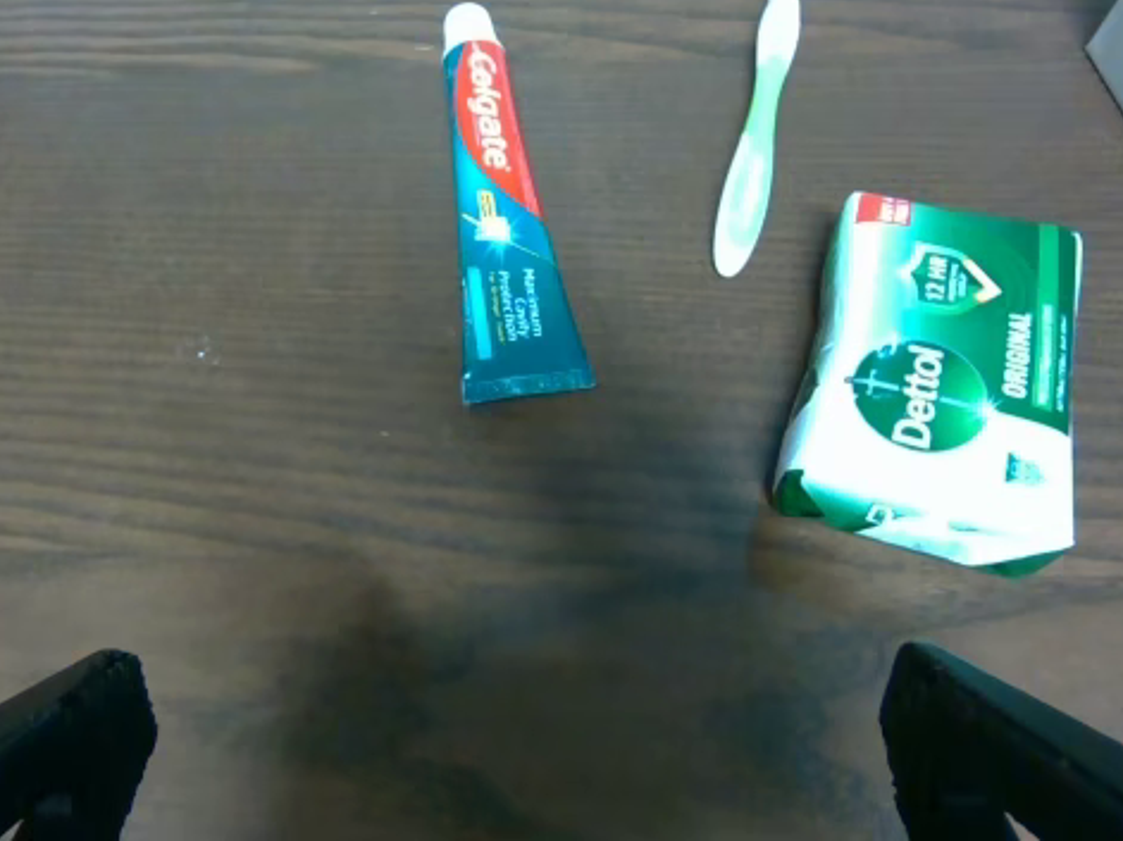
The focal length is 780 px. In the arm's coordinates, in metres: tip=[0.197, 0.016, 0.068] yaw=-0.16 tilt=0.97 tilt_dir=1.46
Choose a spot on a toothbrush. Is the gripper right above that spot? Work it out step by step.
Toothbrush: at (747, 184)
Where the gripper would land: (516, 755)
Error right in the picture ≈ 0.068 m
Error up in the picture ≈ 0.154 m
Picture right, in the arm's axes = (cos(yaw), sin(yaw)) = (cos(-0.16), sin(-0.16)) = (0.987, -0.159)
Picture up, in the arm's axes = (-sin(yaw), cos(yaw)) = (0.159, 0.987)
Move = error right * picture right + error up * picture up = 0.068 * (0.987, -0.159) + 0.154 * (0.159, 0.987) = (0.092, 0.141) m
Goal = tip + move = (0.197, 0.016) + (0.092, 0.141) = (0.289, 0.157) m
Distance to move = sqrt(0.092^2 + 0.141^2) = 0.168 m
Lined up (within 0.02 m)? 0.168 >= 0.02, so no
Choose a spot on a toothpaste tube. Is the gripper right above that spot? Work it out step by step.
Toothpaste tube: at (525, 356)
Where the gripper would land: (516, 755)
Error right in the picture ≈ 0.003 m
Error up in the picture ≈ 0.095 m
Picture right, in the arm's axes = (cos(yaw), sin(yaw)) = (cos(-0.16), sin(-0.16)) = (0.987, -0.159)
Picture up, in the arm's axes = (-sin(yaw), cos(yaw)) = (0.159, 0.987)
Move = error right * picture right + error up * picture up = 0.003 * (0.987, -0.159) + 0.095 * (0.159, 0.987) = (0.018, 0.093) m
Goal = tip + move = (0.197, 0.016) + (0.018, 0.093) = (0.215, 0.109) m
Distance to move = sqrt(0.018^2 + 0.093^2) = 0.095 m
Lined up (within 0.02 m)? 0.095 >= 0.02, so no
